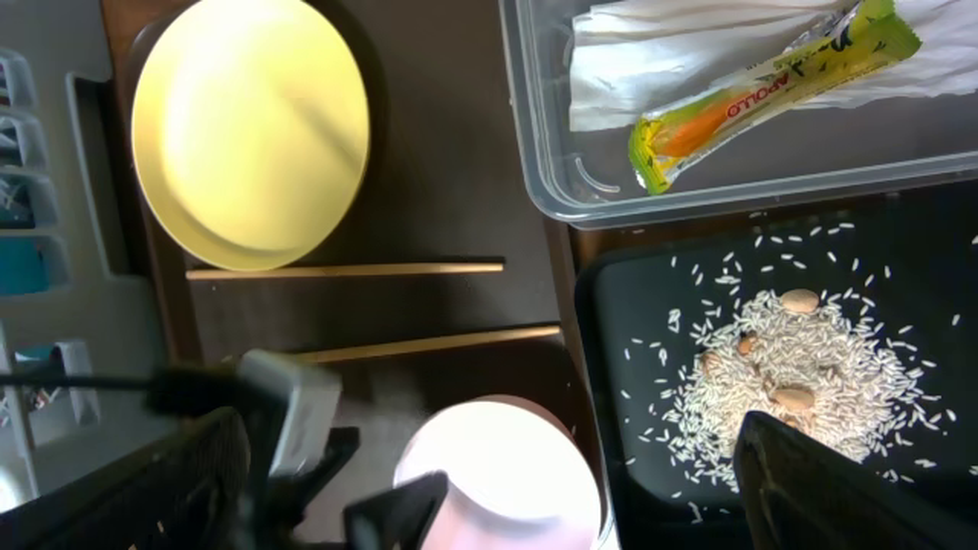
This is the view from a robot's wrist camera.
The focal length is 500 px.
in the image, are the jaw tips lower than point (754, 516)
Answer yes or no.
no
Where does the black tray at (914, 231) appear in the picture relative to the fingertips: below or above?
above
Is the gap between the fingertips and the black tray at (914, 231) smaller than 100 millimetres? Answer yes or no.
no
